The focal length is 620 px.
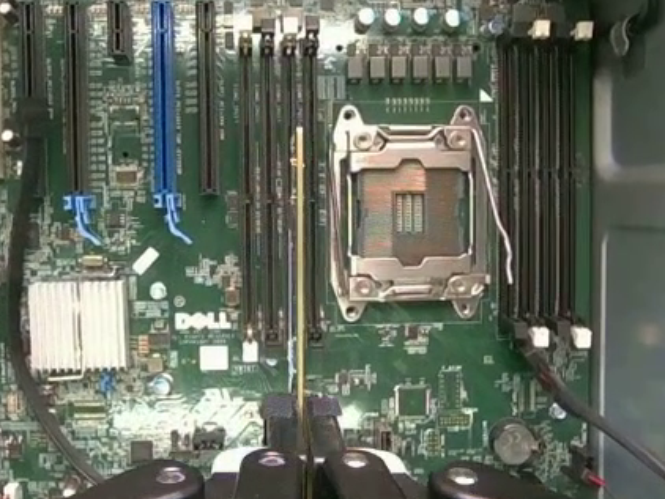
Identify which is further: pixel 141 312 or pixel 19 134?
pixel 141 312

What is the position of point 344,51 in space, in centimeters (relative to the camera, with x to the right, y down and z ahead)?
(0.5, -9.5, 29.6)

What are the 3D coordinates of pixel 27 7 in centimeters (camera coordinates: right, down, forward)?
(-14.0, -11.2, 26.7)

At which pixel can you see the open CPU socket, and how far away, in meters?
(407,219), 0.304 meters

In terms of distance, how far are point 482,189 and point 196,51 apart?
0.153 metres

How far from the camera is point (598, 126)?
12.47 inches

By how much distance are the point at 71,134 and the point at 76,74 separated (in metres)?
0.028

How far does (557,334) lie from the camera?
30.6 centimetres

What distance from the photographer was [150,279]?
0.291 meters

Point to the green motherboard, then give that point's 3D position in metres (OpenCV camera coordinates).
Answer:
(125, 155), at (-0.098, -0.045, 0.284)

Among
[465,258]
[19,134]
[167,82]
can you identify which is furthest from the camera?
[465,258]

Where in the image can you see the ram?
(300, 266)

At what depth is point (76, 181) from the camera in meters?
0.276

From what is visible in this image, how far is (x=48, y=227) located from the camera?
0.282 metres

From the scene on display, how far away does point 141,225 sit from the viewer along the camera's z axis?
0.945 ft

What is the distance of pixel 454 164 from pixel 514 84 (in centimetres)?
5.0

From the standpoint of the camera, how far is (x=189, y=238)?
0.958ft

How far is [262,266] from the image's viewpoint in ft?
0.968

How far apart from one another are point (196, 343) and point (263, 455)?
0.622 feet

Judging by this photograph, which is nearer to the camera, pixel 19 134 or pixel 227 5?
pixel 19 134
